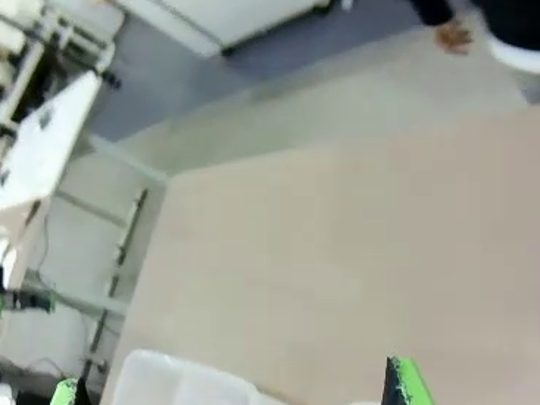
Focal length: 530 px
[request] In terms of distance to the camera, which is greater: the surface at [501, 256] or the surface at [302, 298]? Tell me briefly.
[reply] The surface at [302, 298].
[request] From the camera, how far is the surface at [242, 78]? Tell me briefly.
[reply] It's about 2.87 m away.
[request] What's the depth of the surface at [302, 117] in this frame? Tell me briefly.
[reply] I'd say 2.36 m.
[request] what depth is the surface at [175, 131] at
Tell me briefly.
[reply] I'd say 3.18 m.
